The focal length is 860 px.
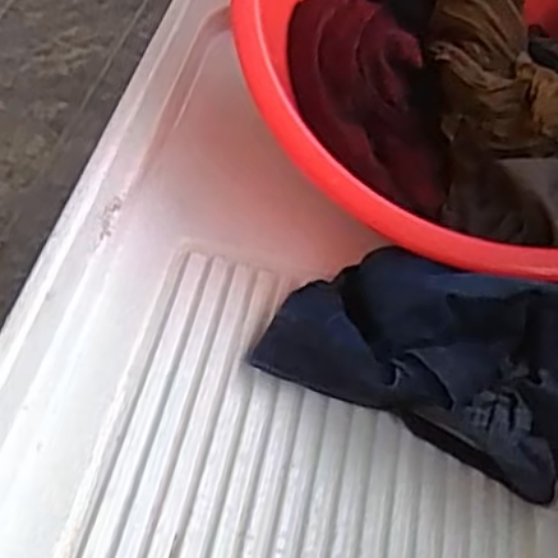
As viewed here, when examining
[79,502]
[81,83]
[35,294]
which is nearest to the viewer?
[79,502]

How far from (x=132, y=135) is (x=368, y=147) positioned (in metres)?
0.183

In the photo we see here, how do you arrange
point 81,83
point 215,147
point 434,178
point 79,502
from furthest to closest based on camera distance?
1. point 81,83
2. point 215,147
3. point 434,178
4. point 79,502

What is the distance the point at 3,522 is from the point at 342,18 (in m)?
0.419

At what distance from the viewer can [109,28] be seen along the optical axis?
2019 mm

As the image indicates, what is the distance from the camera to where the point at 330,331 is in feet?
1.817

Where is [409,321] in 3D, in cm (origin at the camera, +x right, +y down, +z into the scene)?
(8.3, 2.7, 54.8)

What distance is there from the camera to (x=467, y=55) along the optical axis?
625 millimetres

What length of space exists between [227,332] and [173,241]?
0.088 metres

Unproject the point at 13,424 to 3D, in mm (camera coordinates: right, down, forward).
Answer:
(-156, 86, 528)

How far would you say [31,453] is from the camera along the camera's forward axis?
52.5 cm

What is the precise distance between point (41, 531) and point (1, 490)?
0.107 feet

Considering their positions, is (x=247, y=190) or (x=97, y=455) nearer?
(x=97, y=455)

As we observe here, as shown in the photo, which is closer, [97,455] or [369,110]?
[97,455]

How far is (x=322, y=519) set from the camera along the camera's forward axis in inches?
21.01

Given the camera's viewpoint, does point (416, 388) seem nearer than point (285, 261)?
Yes

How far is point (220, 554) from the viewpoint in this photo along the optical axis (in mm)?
511

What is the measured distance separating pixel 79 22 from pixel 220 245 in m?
1.599

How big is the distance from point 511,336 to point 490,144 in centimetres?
15.2

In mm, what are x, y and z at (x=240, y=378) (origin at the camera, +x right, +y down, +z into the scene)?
(-25, 67, 586)

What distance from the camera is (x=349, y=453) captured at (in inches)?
22.28

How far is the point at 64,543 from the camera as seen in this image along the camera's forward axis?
0.503 m

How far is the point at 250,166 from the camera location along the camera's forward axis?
0.705 meters
